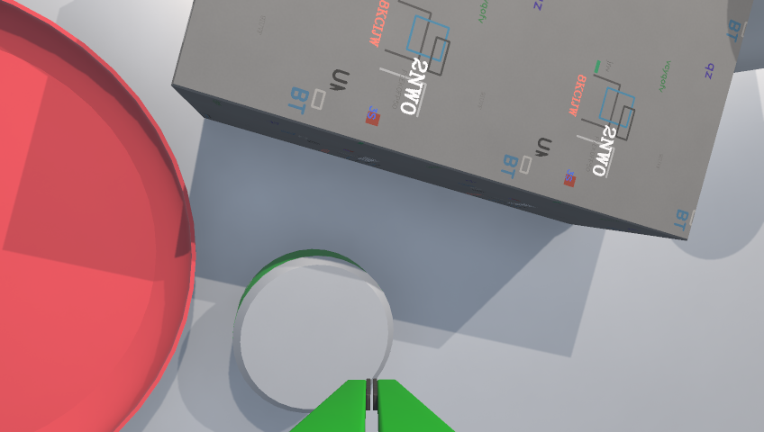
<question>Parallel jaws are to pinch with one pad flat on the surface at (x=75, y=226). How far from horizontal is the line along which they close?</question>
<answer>90°.</answer>
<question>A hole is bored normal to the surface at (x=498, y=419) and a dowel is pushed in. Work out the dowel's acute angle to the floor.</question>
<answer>90°.</answer>
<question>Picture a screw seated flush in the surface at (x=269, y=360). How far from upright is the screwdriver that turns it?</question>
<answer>0°.</answer>
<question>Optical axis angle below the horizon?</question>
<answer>76°.</answer>
